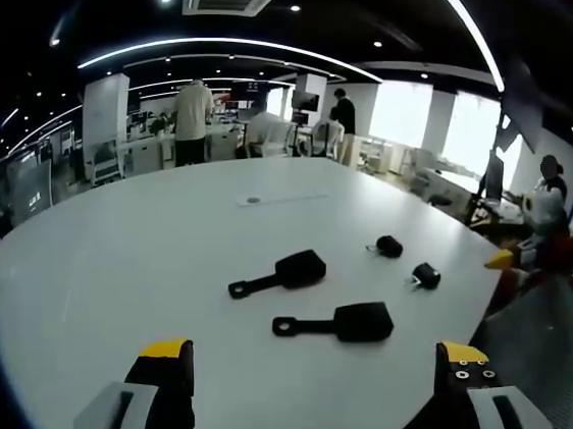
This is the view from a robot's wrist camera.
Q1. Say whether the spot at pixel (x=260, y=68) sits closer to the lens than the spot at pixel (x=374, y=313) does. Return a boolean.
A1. False

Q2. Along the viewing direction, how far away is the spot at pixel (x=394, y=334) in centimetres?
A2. Approx. 23.3 centimetres.

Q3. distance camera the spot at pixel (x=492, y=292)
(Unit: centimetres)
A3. Approx. 28.6 centimetres.

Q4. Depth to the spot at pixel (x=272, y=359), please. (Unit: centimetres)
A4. Approx. 20.4 centimetres.

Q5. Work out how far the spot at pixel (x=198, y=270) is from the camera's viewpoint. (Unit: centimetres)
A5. Approx. 33.0 centimetres.

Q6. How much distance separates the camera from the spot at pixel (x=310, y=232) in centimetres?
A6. Approx. 46.3 centimetres.

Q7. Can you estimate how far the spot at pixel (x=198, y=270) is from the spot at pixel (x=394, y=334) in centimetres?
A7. Approx. 31.7 centimetres.

